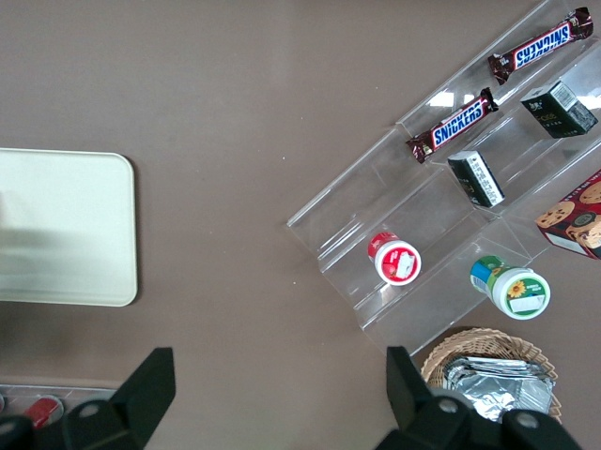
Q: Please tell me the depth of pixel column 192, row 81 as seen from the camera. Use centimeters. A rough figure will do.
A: 58 centimeters
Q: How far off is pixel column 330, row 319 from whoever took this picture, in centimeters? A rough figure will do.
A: 64 centimeters
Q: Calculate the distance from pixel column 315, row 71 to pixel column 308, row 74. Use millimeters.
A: 12 millimeters
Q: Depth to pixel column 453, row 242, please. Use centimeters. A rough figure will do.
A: 60 centimeters
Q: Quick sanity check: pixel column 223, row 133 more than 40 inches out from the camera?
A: Nope
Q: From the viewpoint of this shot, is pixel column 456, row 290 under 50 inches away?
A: Yep
